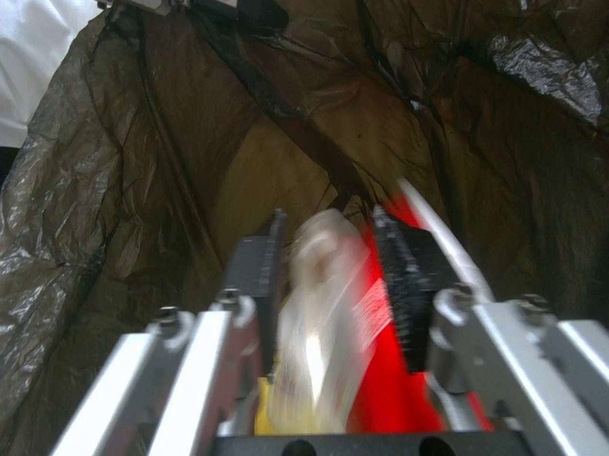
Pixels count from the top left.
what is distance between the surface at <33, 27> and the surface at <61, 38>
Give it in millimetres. About 29 mm apart.
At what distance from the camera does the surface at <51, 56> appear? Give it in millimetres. 395 mm from the camera.
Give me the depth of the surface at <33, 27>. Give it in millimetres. It's about 383 mm away.
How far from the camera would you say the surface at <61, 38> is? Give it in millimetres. It's 390 mm away.
